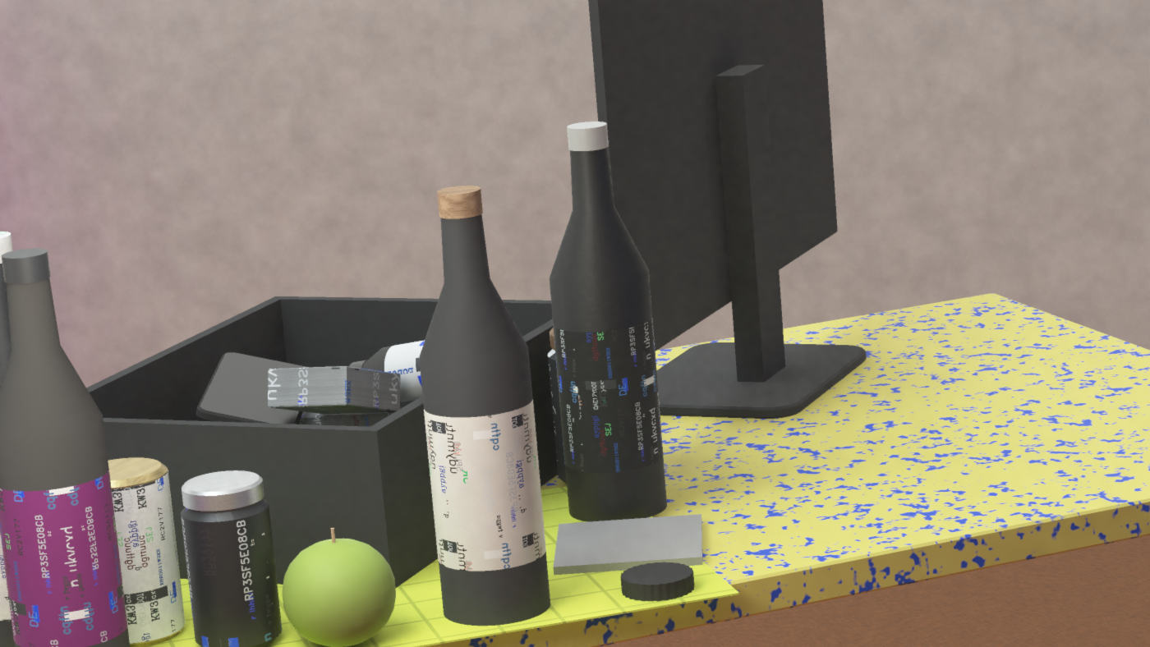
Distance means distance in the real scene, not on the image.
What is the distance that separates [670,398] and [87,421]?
0.770 meters

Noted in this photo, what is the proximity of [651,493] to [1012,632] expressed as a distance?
2.645 meters

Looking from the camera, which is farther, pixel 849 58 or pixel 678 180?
pixel 849 58

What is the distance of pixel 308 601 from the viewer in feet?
7.133

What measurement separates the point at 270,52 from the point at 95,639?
11.401 feet

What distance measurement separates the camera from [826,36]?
5.415m

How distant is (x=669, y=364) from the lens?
113.38 inches

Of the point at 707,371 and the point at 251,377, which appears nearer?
the point at 251,377

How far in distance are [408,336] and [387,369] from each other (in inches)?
6.97

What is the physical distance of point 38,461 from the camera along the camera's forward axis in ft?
6.865

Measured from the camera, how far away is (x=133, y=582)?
2227mm

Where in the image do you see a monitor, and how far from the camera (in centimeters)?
(722, 185), 276.5 centimeters

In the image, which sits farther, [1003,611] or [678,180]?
[1003,611]

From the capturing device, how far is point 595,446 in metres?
2.431

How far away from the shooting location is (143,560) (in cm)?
222.6

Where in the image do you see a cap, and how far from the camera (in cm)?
(657, 581), 225.2 cm

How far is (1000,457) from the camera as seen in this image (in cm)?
253.6

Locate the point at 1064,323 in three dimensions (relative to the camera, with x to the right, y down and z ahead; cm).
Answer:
(45.1, 0.0, 295.4)

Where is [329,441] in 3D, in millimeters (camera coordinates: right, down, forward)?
(-177, 85, 2313)
